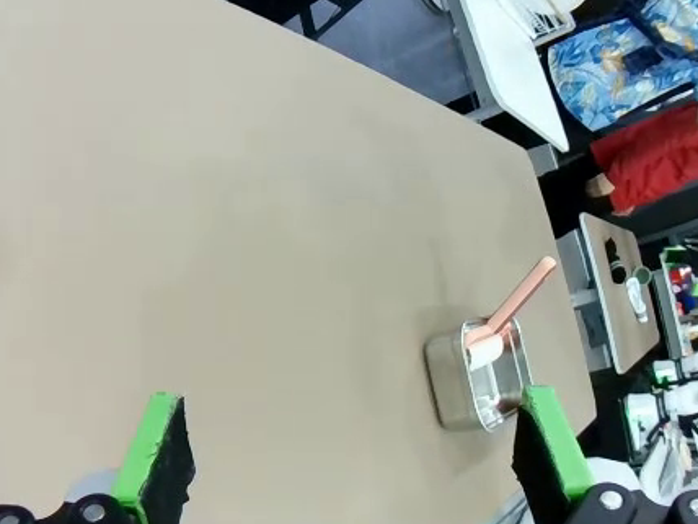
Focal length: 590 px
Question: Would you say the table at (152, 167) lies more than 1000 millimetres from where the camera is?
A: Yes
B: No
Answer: B

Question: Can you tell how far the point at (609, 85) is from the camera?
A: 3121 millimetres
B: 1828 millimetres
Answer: B

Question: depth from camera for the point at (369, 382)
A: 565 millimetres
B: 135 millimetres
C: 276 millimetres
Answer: A

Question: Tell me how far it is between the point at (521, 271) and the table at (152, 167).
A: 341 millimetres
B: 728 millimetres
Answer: B

